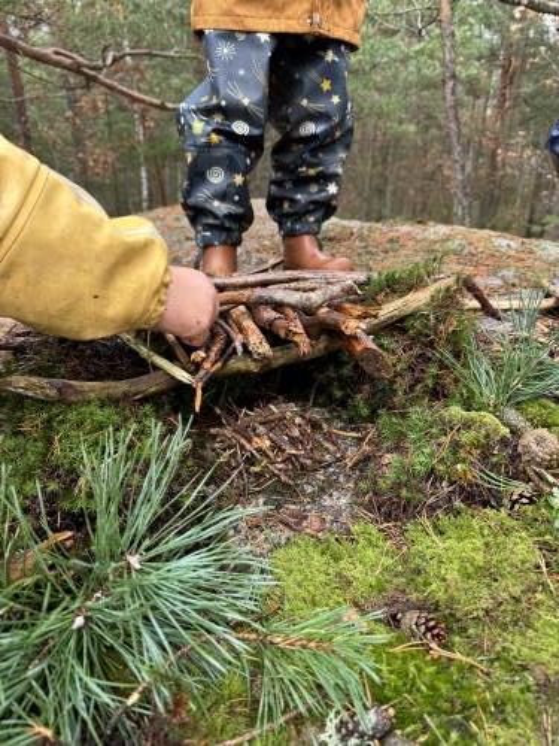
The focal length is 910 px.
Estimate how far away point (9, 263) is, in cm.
85.0
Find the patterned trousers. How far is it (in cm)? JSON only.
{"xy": [243, 120], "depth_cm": 132.4}
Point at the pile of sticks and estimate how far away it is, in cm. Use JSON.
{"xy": [285, 321], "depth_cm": 104.0}
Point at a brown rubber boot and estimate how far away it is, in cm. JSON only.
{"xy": [310, 255], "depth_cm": 145.8}
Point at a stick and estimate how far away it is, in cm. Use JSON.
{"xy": [289, 278], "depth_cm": 111.5}
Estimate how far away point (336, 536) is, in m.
0.95
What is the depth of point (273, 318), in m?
1.04
